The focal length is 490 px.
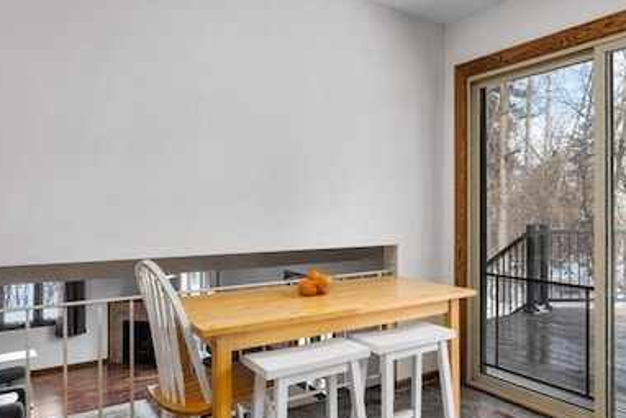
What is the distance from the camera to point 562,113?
9.31 ft

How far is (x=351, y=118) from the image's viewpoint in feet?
10.6

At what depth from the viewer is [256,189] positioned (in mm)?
2913

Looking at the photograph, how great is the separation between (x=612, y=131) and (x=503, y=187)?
2.82 ft

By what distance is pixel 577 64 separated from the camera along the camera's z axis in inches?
107

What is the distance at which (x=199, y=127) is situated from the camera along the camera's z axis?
2.76 meters

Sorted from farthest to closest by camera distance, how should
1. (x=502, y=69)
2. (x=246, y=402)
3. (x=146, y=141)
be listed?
(x=502, y=69)
(x=146, y=141)
(x=246, y=402)

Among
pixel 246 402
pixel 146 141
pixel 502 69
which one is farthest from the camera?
pixel 502 69

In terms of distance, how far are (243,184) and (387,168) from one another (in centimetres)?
104

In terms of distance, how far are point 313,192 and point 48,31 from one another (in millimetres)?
1510

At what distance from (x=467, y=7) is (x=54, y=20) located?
239cm

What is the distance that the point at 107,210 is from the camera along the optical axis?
2.55 metres

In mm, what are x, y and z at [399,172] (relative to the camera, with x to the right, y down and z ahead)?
(616, -253, 3431)

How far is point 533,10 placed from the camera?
9.50 feet

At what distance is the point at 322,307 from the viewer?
7.33ft

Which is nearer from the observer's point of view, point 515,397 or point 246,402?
point 246,402

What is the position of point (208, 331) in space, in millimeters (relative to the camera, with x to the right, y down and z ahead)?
(-368, 452, 1890)

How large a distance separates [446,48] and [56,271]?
2.86 m

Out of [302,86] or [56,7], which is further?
[302,86]

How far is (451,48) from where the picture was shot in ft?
11.7

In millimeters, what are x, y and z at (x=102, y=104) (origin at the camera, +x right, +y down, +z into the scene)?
(-972, -495, 2543)

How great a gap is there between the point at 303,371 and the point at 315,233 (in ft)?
4.11

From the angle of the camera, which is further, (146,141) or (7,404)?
(7,404)
